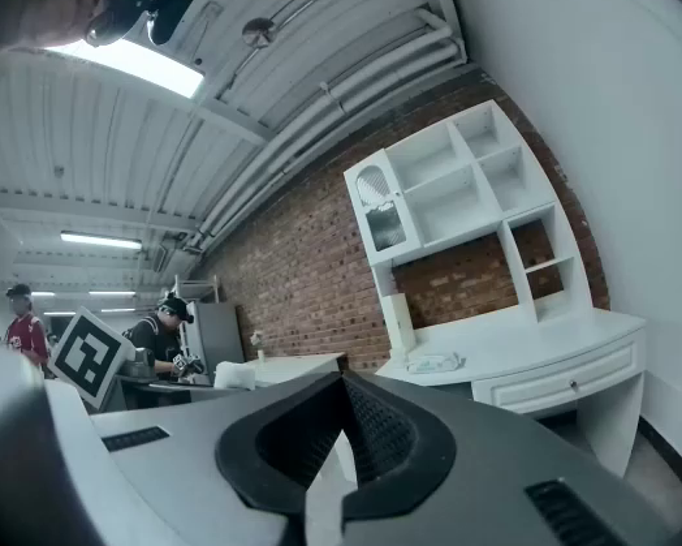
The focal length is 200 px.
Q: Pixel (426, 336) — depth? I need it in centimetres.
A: Roughly 108cm.
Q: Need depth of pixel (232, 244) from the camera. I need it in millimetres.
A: Somewhere near 2487mm.
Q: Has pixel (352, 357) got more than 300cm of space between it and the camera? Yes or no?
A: no
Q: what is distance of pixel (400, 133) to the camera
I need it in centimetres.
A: Depth: 128cm.
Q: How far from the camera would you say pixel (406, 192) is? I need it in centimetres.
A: The camera is 97cm from pixel (406, 192).
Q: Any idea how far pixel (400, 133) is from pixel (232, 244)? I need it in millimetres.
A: Estimated: 2357mm.
